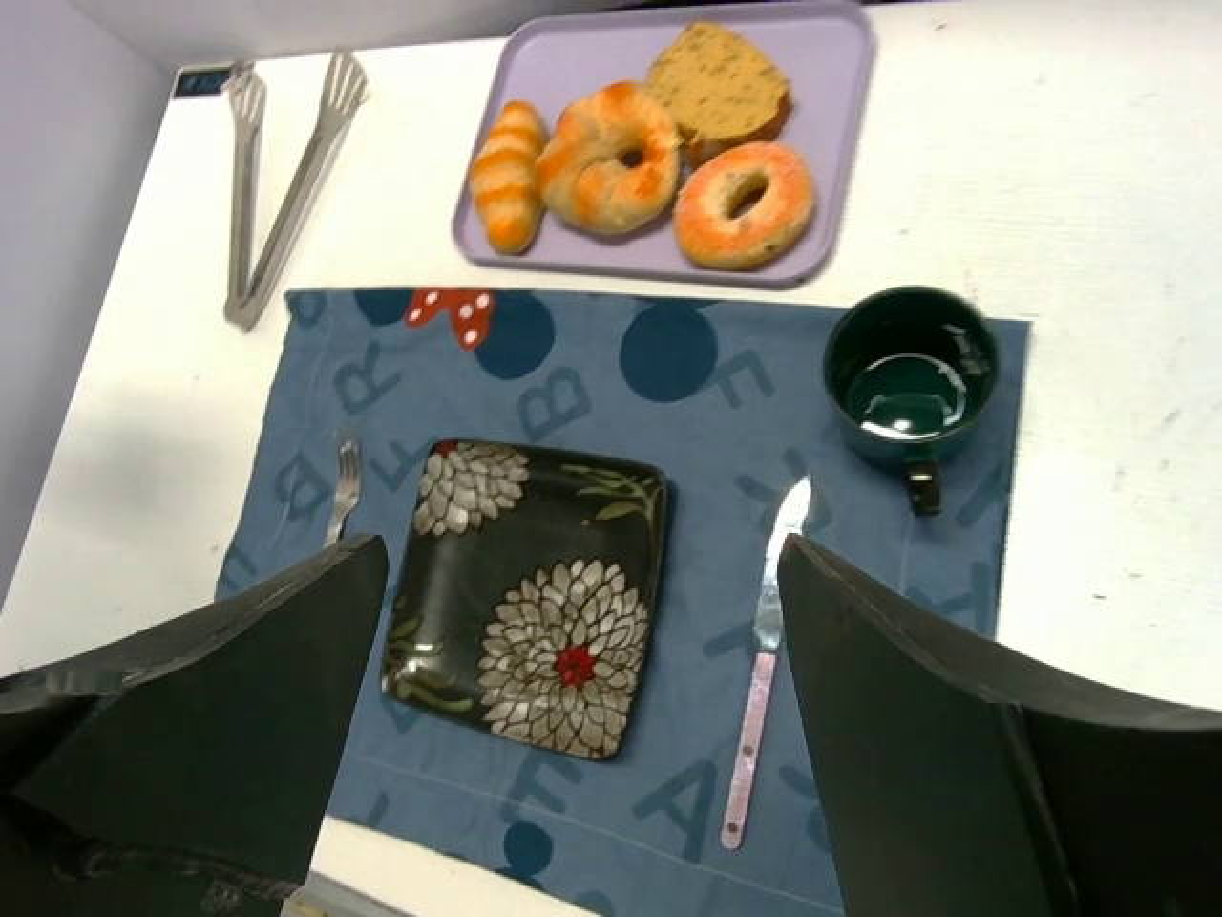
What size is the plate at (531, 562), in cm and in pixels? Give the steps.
Physical size: about 19.3 cm
Opposite edges: (498, 734), (555, 451)
Size in the image = sqrt((555 - 498)^2 + (734 - 451)^2) = 289 px
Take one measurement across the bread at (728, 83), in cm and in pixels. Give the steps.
Physical size: about 7.8 cm
Opposite edges: (672, 115), (770, 60)
Size in the image = sqrt((770 - 672)^2 + (115 - 60)^2) = 112 px
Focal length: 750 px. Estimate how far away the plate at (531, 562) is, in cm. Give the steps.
Distance from the camera = focal length * physical size / size in the image = 750 * 19.3 / 289 = 50.1 cm
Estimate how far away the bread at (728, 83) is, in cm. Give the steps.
Distance from the camera = focal length * physical size / size in the image = 750 * 7.8 / 112 = 52.2 cm
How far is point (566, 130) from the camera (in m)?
0.545
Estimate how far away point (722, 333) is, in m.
0.518
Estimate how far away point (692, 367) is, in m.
0.522
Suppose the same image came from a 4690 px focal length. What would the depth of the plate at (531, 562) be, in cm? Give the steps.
Distance from the camera = focal length * physical size / size in the image = 4690 * 19.3 / 289 = 313.2 cm
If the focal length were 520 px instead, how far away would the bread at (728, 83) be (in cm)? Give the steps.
Distance from the camera = focal length * physical size / size in the image = 520 * 7.8 / 112 = 36.2 cm
